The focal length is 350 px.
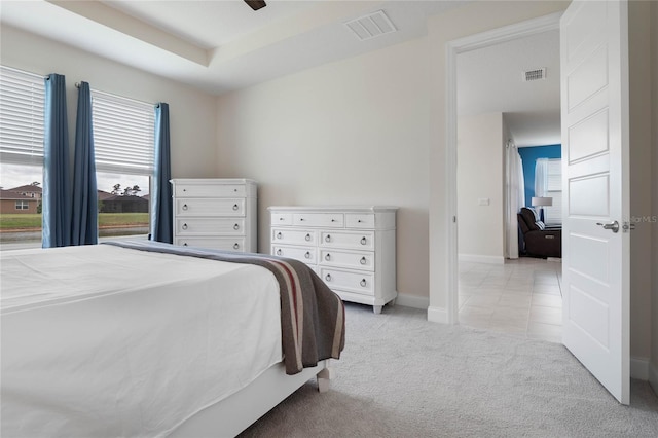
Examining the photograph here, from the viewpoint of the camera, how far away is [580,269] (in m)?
2.14

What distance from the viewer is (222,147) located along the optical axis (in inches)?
192

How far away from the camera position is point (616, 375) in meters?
1.73

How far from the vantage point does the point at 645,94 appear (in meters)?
1.98

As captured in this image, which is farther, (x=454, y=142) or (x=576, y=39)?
(x=454, y=142)

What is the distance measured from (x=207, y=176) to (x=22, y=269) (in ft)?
11.4

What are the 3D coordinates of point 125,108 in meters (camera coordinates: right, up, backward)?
(-2.31, 1.25, -3.96)

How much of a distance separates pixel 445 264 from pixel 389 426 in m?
1.63

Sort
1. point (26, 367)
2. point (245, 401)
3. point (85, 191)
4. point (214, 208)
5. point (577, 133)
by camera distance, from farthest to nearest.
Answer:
point (214, 208), point (85, 191), point (577, 133), point (245, 401), point (26, 367)

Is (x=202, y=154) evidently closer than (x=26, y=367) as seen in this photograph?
No

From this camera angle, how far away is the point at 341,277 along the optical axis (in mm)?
3342

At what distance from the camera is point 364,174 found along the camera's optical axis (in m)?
3.70

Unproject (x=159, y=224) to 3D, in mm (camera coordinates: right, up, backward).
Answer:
(-2027, -68, -4176)

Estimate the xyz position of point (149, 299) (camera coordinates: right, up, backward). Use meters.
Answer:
(-0.54, -0.24, -1.05)

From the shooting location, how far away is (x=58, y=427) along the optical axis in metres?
0.78

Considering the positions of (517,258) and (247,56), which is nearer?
(247,56)

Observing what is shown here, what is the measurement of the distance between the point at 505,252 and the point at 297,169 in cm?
463

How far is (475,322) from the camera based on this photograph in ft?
9.66

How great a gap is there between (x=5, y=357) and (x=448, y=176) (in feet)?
9.18

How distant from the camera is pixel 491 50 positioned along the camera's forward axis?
3.79 metres

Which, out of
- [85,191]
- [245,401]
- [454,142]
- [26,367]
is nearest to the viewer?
[26,367]

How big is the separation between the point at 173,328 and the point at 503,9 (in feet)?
10.2

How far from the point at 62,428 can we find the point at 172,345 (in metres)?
0.31
